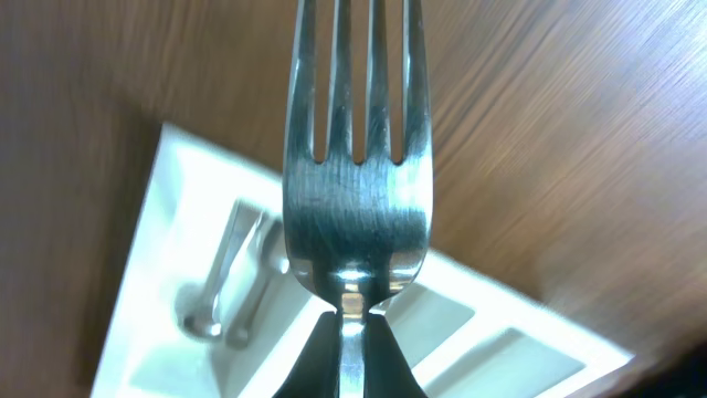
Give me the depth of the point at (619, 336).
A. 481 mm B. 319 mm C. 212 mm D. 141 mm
B
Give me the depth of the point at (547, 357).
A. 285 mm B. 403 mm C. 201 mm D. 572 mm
A
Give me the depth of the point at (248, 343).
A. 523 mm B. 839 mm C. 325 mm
C
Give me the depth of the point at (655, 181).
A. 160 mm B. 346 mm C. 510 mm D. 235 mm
D
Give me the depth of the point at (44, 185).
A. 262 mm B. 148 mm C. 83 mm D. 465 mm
A
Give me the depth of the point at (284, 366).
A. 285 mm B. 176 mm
A
